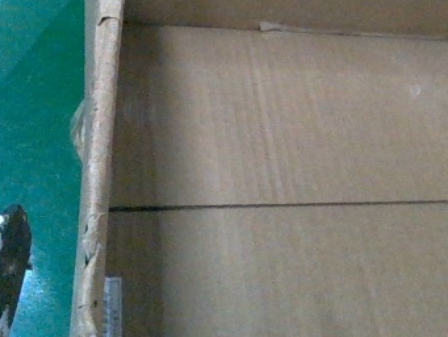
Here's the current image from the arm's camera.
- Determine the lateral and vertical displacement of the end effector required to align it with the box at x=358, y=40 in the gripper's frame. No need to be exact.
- 0.11 m to the right, then 0.11 m down
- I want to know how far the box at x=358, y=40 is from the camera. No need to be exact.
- 0.43 m
